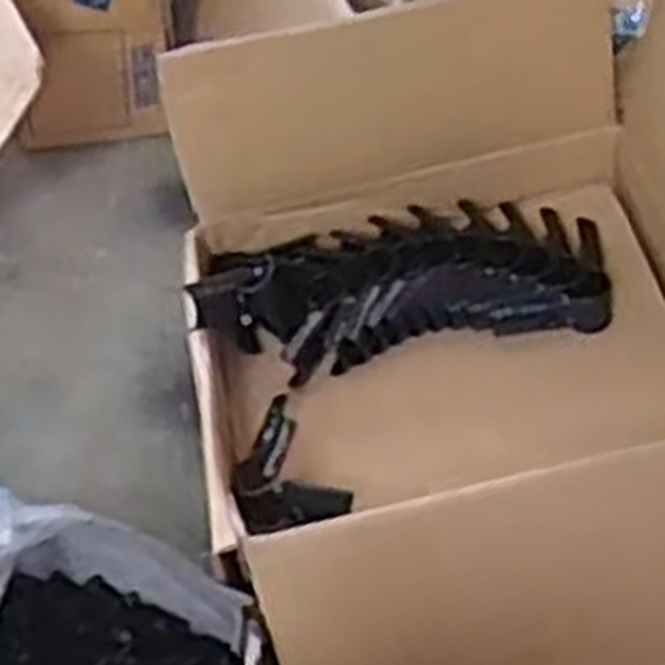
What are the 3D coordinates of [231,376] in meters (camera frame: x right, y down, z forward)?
(-0.069, 0.030, 0.922)

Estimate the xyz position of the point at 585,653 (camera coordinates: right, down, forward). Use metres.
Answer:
(0.151, 0.191, 0.807)

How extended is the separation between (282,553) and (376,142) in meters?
0.321

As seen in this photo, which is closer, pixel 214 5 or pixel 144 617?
pixel 144 617

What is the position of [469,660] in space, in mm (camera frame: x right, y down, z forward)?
(83, 198, 819)

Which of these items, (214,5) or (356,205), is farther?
(214,5)

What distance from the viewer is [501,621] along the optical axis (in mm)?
806

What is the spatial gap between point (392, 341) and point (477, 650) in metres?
0.219

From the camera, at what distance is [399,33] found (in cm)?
90.7

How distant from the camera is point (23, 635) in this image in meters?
0.820

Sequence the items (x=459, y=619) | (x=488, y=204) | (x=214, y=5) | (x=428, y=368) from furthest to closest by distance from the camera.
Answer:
(x=214, y=5) > (x=488, y=204) > (x=428, y=368) > (x=459, y=619)

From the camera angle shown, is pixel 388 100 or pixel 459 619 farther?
pixel 388 100

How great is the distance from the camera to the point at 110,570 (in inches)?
33.50

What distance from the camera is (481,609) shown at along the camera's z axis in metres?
0.806

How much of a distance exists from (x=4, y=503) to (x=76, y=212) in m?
0.430

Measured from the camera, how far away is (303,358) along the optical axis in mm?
919

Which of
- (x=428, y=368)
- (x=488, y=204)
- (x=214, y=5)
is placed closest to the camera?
(x=428, y=368)

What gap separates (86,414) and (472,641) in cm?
34.5

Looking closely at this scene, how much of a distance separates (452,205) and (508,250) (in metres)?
0.077

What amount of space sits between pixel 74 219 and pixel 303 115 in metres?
0.315

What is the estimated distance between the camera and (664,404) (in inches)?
33.30

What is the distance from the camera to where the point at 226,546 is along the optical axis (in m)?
0.783

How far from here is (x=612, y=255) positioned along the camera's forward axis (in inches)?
37.45
